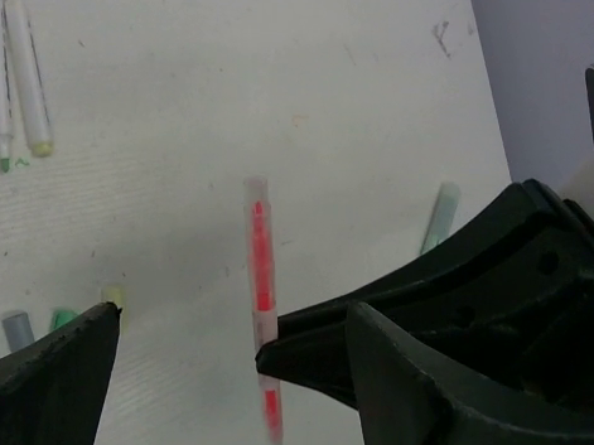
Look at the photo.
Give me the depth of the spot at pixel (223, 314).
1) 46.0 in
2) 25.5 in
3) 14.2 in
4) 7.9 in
3
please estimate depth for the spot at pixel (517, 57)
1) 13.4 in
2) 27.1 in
2
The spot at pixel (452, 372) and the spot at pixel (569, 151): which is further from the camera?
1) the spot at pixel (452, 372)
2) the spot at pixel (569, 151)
2
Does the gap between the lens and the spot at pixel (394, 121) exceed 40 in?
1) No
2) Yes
1
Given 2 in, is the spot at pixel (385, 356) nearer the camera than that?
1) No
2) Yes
1
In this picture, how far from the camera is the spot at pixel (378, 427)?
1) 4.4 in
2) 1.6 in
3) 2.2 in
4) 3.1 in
1
